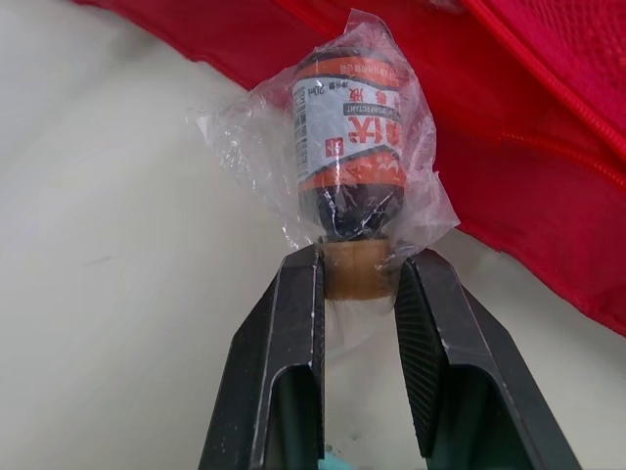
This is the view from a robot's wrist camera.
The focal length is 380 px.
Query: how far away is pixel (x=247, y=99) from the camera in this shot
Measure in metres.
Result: 0.111 m
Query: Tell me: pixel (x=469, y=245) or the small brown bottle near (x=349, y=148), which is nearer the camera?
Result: The small brown bottle near (x=349, y=148)
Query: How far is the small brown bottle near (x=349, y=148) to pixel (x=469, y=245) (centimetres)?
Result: 5.3 cm
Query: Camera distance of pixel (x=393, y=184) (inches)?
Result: 3.4 in
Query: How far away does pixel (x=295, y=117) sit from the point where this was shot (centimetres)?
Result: 9.3 cm
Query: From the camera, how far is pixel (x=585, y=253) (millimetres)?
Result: 100 mm
